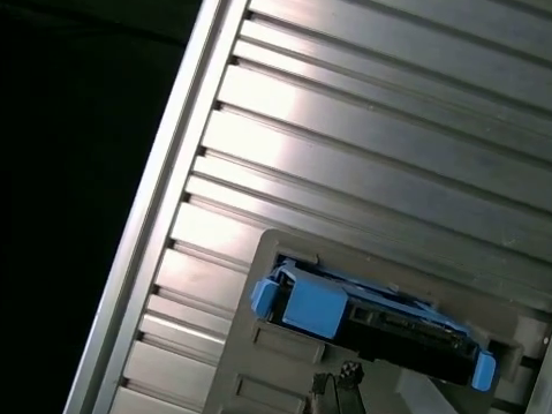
In this picture, how far from the camera is the disk at (371, 318), in mm? Reply in plain English.
Answer: The distance from the camera to the disk at (371, 318) comes out to 214 mm.
Compute the depth of the point at (483, 193) in camera coordinates. Measure in mm. Reply in plain English.
Answer: Measured from the camera, the point at (483, 193) is 362 mm away.
Compared with the point at (278, 9), is the point at (126, 42) closer to the camera?
Answer: No.
